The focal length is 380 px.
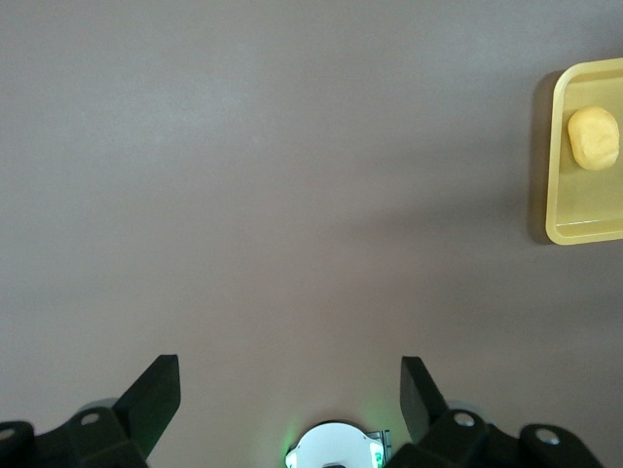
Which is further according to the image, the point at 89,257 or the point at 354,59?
the point at 89,257

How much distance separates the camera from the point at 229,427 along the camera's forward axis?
697 mm

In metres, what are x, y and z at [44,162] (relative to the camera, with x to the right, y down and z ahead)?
(-0.409, -0.115, 0.566)

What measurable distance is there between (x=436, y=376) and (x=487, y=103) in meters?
0.46

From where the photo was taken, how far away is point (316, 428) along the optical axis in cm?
68.9

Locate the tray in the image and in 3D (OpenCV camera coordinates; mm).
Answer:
(584,231), at (419, -10, 581)

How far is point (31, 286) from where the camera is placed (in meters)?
0.62

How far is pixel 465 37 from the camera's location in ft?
1.70

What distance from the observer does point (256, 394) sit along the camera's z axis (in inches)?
26.63

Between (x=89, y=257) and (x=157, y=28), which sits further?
(x=89, y=257)

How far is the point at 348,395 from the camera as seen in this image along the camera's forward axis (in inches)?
26.61

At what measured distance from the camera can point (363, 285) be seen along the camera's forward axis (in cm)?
61.8

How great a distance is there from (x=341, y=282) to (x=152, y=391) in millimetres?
498

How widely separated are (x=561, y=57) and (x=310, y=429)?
0.72 m

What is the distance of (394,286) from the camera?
2.028ft

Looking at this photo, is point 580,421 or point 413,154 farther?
point 580,421

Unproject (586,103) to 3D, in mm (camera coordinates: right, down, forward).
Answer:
(392, -194, 539)

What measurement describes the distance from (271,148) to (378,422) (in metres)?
0.52
